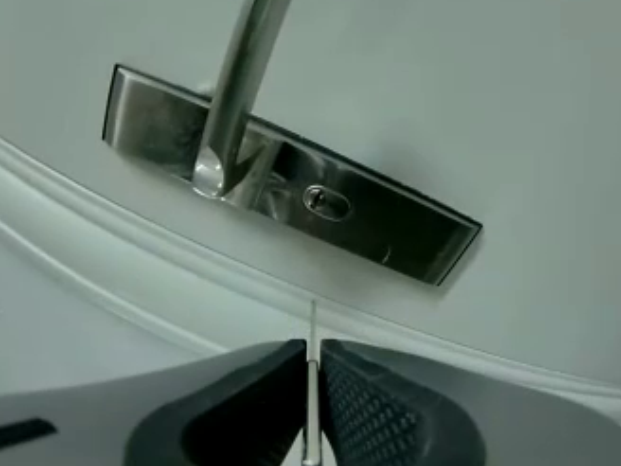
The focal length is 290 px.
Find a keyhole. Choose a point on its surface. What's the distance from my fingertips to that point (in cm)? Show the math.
Where the fingertips would meet: at (298, 335), depth ≈ 10.7 cm
Keyhole: at (328, 199), depth ≈ 21.7 cm
Forward = object depth - fingertip depth = 21.7 - 10.7 = 11.0 cm
Right of the fingertips ≈ 1.6 cm
Down from the fingertips ≈ -5.4 cm
Straight-line distance = √(forward² + right² + down²) = √(11.0² + 1.6² + (-5.4)²) = 12.4 cm
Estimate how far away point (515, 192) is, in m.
0.21
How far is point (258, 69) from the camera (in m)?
0.14
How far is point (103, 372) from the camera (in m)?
0.37
